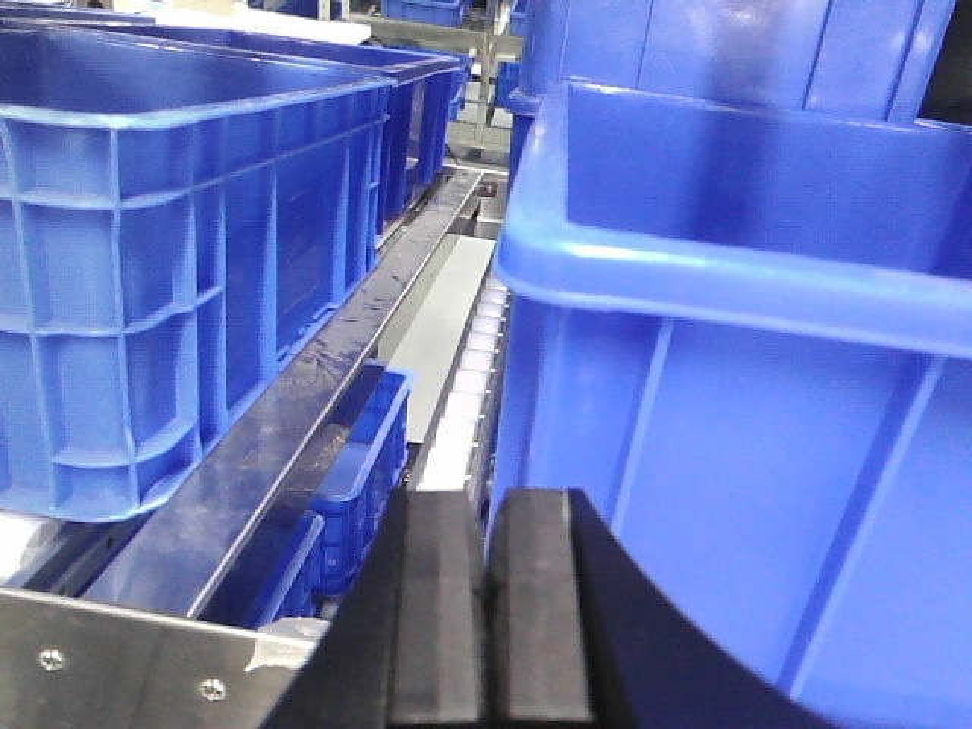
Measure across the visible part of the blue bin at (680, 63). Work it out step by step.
Physical span ≈ 31.5 cm
Edges: (524, 63), (933, 63)
Span in pixels = 933 − 524 = 409 px
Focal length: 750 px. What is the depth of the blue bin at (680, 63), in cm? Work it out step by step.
Depth = focal length × physical span / span in pixels = 750 × 31.5 / 409 = 57.8 cm
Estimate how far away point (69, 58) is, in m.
0.638
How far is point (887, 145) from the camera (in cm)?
59.4
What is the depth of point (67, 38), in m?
0.632
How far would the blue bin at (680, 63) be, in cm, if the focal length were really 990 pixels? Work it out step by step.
Depth = focal length × physical span / span in pixels = 990 × 31.5 / 409 = 76.2 cm
